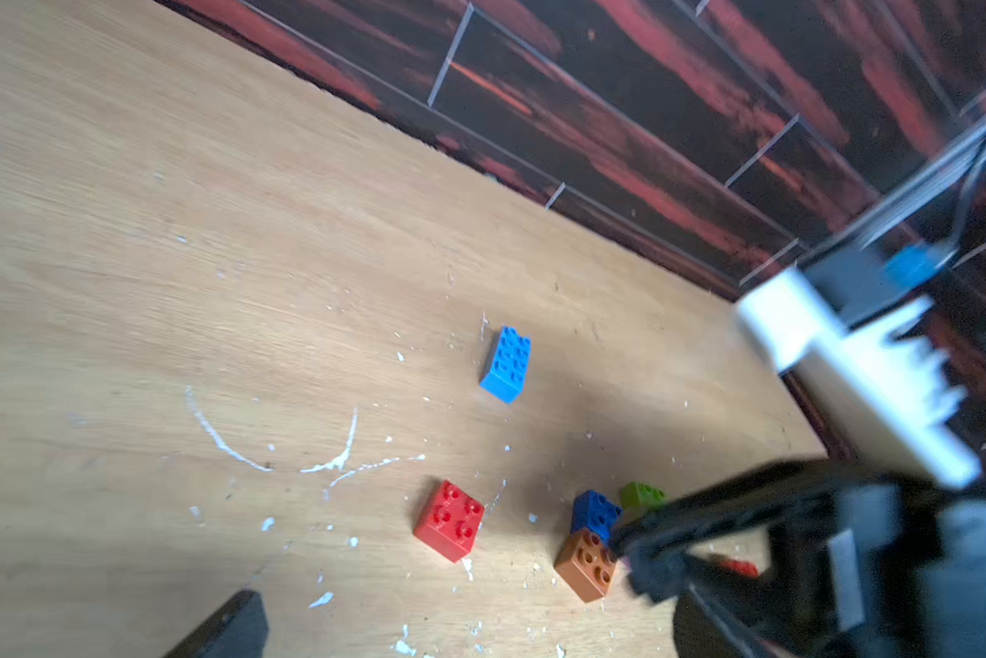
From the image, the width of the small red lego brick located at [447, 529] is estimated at 1.4 inches.
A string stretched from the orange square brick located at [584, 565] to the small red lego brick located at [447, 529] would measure 4.0 inches.
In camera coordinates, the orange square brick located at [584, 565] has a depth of 11.0 inches.
